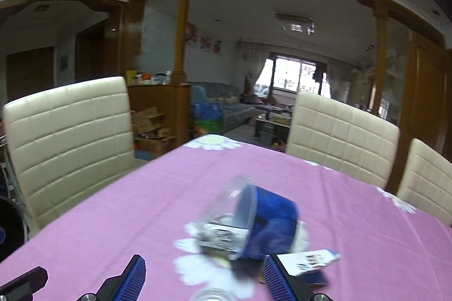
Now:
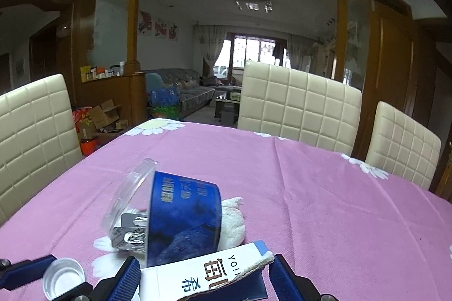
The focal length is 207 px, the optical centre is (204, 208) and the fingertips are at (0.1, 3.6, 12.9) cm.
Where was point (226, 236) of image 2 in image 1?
[298, 244]
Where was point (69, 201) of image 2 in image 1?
[145, 201]
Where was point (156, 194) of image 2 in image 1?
[259, 207]
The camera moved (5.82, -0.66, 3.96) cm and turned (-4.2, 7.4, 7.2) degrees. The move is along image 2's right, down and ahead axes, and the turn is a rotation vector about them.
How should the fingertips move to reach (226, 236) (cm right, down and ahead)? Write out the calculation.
In image 1: (298, 244)
Lens distortion: too large to triangulate
Estimated depth ≈ 18.1 cm
Right of the camera = (x − centre x) × depth ÷ focal length = (226 − 204) × 18.1 ÷ 207 = 1.9 cm
Down from the camera = (y − centre y) × depth ÷ focal length = (236 − 208) × 18.1 ÷ 207 = 2.4 cm
From the fingertips = (right, down, depth) − fingertips = (1.9, 2.4, 18.1) − (0.1, 3.6, 12.9) = (1.8, -1.2, 5.2) cm
Between the fingers? no
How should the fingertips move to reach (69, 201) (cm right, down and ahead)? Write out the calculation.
In image 1: (145, 201)
Lens distortion: too large to triangulate
Estimated depth ≈ 24.9 cm
Right of the camera ≈ -19.3 cm
Down from the camera ≈ -1.1 cm
From the fingertips = (right, down, depth) − fingertips = (-19.3, -1.1, 24.9) − (0.1, 3.6, 12.9) = (-19.4, -4.7, 12.0) cm
Between the fingers? no
